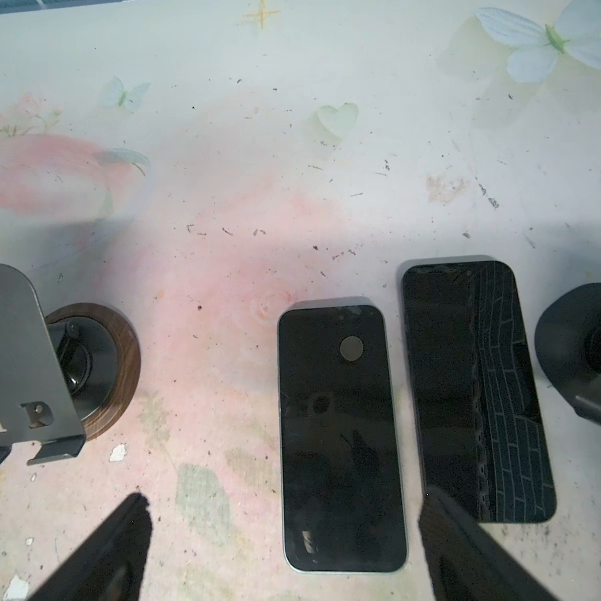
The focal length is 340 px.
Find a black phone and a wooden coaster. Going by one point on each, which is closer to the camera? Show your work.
Black phone: at (343, 516), depth ≈ 20.0 cm
Wooden coaster: at (113, 407), depth ≈ 22.9 cm
Depths: 20.0 < 22.9
Closer to the camera: black phone
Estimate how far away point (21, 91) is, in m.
0.326
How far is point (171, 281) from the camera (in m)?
0.257
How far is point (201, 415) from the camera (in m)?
0.229
